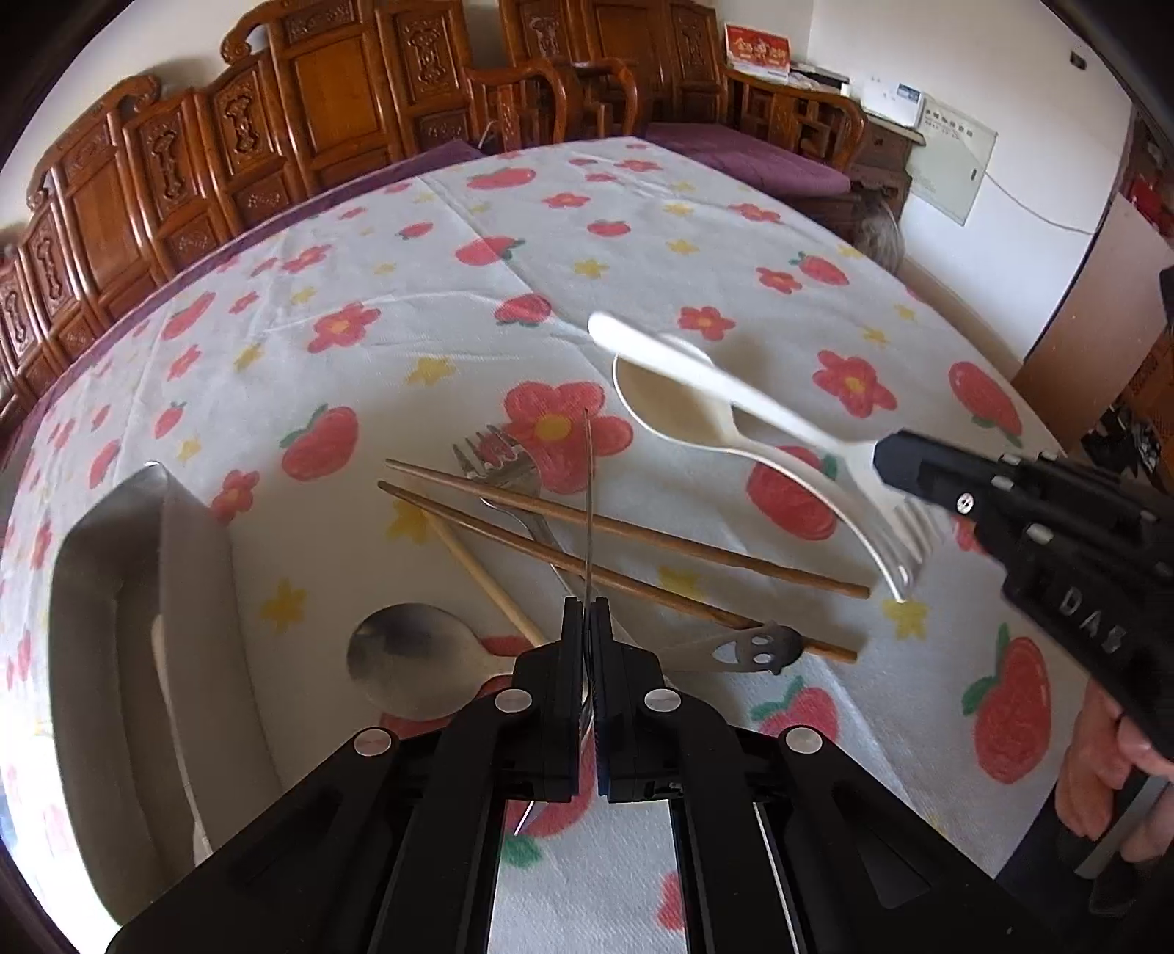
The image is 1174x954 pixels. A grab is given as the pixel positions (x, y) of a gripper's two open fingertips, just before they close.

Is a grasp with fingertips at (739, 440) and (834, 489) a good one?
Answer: No

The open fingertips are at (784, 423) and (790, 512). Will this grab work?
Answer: Yes

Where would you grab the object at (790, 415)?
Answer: [[774, 492], [796, 442]]

